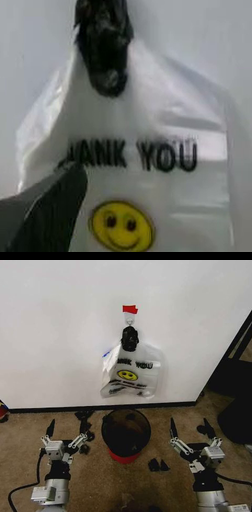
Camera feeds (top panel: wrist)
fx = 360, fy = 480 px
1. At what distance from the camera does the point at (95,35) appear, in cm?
49.0
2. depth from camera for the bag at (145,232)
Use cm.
50.7
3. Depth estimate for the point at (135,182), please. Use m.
0.510
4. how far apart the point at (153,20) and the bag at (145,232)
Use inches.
8.8
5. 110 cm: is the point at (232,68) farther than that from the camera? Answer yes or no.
No.
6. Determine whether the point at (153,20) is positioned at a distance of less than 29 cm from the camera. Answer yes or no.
No.
